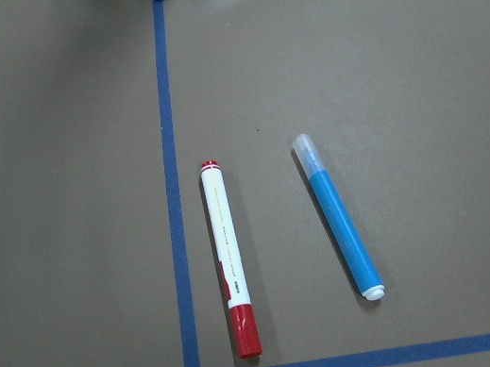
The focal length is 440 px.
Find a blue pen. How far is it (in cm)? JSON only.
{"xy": [361, 266], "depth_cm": 28.6}
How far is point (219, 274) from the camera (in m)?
0.301
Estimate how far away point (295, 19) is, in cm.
41.1
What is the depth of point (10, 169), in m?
0.348
